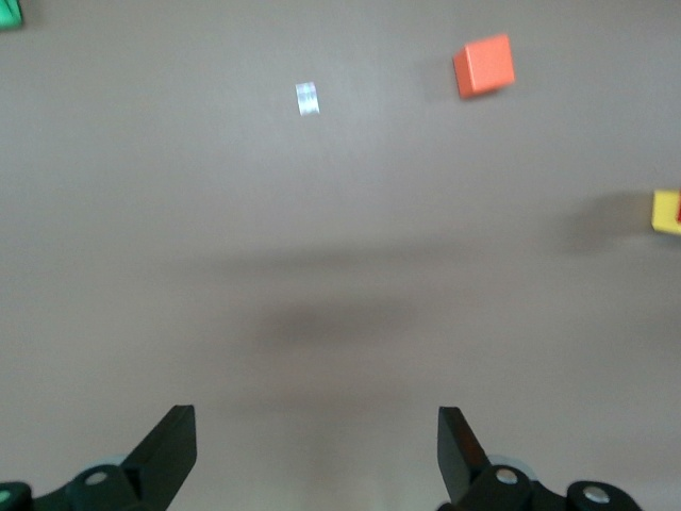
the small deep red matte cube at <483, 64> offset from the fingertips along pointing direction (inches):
12.6
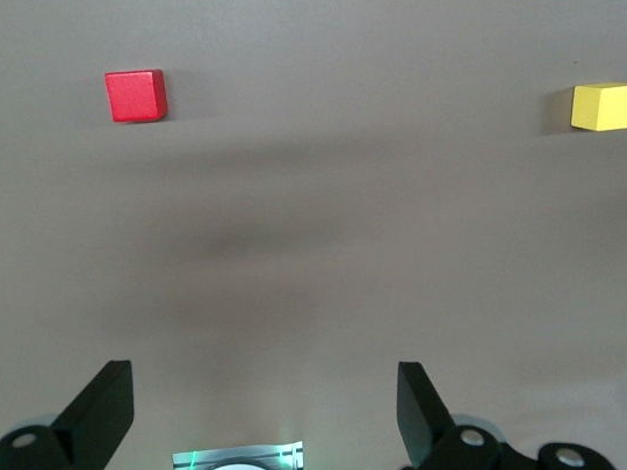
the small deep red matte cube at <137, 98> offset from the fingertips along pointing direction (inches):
12.2
